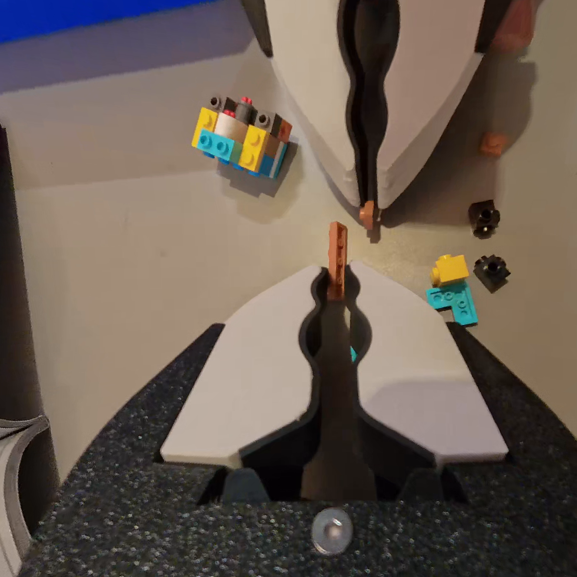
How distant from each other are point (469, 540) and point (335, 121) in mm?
111

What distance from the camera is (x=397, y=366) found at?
79 mm

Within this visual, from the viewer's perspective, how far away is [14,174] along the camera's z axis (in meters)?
0.212

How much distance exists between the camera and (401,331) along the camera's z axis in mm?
89

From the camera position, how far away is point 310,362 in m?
0.083

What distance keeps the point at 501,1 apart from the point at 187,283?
148 mm

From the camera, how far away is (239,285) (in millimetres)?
160

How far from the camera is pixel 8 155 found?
21.5 cm

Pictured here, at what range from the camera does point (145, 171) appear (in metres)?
0.185

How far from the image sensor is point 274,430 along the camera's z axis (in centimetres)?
6.8

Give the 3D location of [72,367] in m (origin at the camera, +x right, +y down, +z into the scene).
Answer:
(-0.099, 0.037, 0.180)

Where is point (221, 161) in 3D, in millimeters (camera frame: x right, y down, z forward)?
(-28, -56, 160)

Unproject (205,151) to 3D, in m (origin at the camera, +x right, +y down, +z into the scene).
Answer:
(-0.032, -0.054, 0.147)

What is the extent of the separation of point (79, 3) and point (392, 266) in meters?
0.208

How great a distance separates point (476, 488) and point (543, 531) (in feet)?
0.034

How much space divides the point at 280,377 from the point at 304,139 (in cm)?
11.9

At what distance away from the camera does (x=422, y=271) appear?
0.135 m
